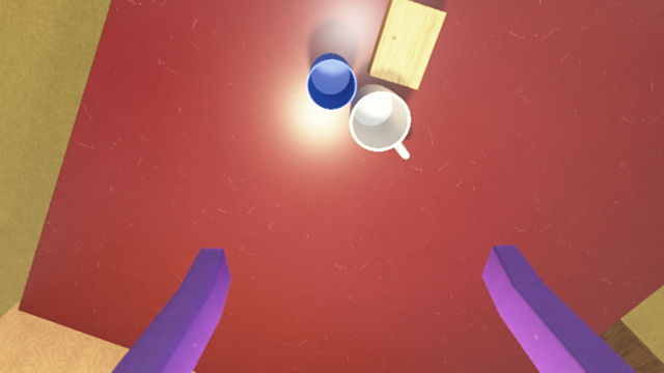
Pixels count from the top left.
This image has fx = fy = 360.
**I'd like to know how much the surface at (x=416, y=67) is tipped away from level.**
roughly 0°

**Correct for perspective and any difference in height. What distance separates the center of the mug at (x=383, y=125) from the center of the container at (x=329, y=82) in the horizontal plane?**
roughly 0.075 m

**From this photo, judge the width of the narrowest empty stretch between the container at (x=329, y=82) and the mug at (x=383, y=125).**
roughly 0.008 m

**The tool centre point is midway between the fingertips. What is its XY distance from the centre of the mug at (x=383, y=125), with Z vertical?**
roughly 0.074 m

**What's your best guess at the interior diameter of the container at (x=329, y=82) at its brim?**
roughly 0.056 m

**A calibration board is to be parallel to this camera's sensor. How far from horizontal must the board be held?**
roughly 26°

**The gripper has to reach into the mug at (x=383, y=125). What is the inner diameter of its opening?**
roughly 0.070 m

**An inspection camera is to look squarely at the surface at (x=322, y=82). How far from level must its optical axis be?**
roughly 89°

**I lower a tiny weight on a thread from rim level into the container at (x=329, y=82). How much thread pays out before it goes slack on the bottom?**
roughly 0.086 m

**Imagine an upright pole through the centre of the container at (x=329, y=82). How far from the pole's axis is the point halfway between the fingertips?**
roughly 0.004 m

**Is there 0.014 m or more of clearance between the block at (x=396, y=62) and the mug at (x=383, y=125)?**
no

